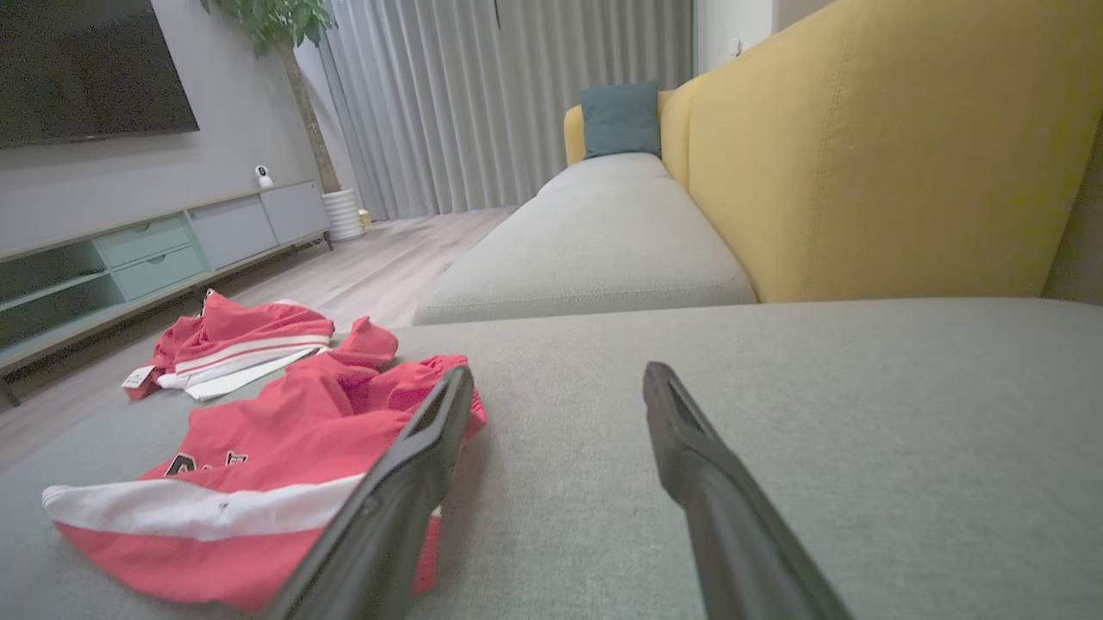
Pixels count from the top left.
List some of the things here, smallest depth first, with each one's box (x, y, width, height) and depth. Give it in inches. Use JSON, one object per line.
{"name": "red and white garment", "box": [43, 319, 423, 291], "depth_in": 9.2}
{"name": "yellow and gray sofa", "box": [415, 0, 688, 324], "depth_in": 17.7}
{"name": "red and white garment", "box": [123, 290, 211, 110], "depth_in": 18.5}
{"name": "TV cabinet", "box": [0, 182, 328, 223], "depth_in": 95.3}
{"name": "dark teal cushion", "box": [581, 81, 80, 78], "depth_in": 98.6}
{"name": "gray curtain", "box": [322, 0, 370, 220], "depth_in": 138.4}

